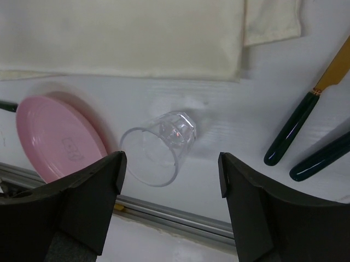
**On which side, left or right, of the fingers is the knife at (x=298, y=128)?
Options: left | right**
right

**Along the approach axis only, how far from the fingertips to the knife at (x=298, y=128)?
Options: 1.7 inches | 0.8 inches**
1.7 inches

